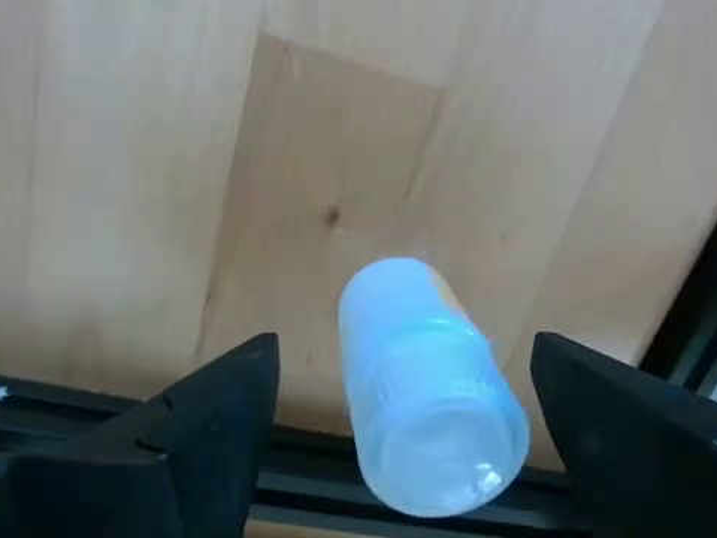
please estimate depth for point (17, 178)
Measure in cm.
Around 12.2 cm.

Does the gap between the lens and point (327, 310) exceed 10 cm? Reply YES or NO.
YES.

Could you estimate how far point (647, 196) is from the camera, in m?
Around 0.140 m.

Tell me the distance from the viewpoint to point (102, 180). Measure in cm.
Around 12.4 cm.

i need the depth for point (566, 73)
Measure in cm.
Around 12.6 cm.

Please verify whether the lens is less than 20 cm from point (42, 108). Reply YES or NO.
YES.

